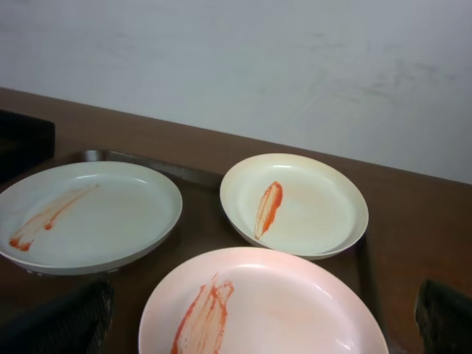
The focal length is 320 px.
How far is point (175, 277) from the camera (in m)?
0.270
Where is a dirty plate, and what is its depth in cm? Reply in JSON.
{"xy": [292, 203], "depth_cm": 42.1}
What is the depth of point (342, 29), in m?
0.509
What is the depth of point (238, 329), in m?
0.258
